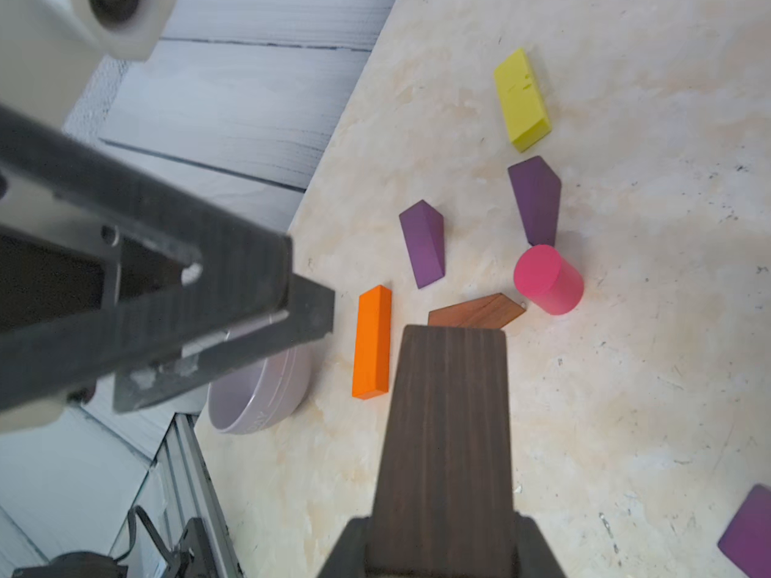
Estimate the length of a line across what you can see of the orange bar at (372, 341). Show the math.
Physical span ≈ 8.8 cm
Endpoints: (370, 397), (375, 287)
Span in pixels = √((375 − 370)² + (397 − 287)²) = 110 px
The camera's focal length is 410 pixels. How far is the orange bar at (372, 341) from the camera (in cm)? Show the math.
Depth = focal length × physical span / span in pixels = 410 × 8.8 / 110 = 32.8 cm
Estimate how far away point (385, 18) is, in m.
0.639
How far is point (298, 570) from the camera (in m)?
0.323
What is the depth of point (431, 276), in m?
0.331
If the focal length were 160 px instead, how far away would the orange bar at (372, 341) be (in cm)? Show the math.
Depth = focal length × physical span / span in pixels = 160 × 8.8 / 110 = 12.8 cm
